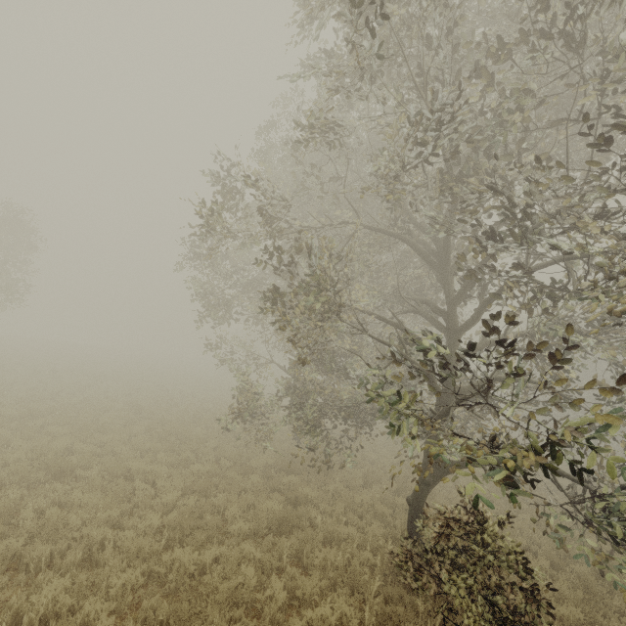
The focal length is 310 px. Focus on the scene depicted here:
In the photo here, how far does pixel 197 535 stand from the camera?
6.83 metres

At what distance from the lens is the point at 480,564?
5.39 meters

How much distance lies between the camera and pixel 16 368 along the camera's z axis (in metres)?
21.8

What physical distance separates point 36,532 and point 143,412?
34.3 feet

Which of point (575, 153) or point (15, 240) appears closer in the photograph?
point (575, 153)

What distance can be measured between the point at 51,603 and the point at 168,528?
9.49 ft

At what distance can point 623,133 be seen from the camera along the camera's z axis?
3.65 meters

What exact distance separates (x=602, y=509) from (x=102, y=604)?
8.65 meters

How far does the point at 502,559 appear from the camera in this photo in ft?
16.9

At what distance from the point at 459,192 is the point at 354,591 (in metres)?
8.66

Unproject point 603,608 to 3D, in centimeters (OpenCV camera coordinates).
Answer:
(682, 693, 733)

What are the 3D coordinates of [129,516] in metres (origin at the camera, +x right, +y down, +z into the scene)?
(-4.71, 5.24, 8.04)

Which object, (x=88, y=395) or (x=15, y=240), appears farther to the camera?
(x=15, y=240)

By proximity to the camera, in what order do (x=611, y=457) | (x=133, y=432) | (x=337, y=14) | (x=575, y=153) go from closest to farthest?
(x=611, y=457), (x=337, y=14), (x=575, y=153), (x=133, y=432)

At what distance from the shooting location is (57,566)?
5688mm

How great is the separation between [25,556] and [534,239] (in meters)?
10.4

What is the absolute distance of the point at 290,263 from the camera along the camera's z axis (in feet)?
24.9

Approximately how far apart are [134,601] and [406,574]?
4.98 meters

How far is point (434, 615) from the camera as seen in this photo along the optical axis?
580 cm

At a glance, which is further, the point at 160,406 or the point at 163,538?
the point at 160,406

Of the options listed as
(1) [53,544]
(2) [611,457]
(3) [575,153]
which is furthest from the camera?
(3) [575,153]

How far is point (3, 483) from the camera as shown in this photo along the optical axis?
8094mm

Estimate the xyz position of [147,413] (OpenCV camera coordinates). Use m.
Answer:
(-8.63, 5.22, 16.30)
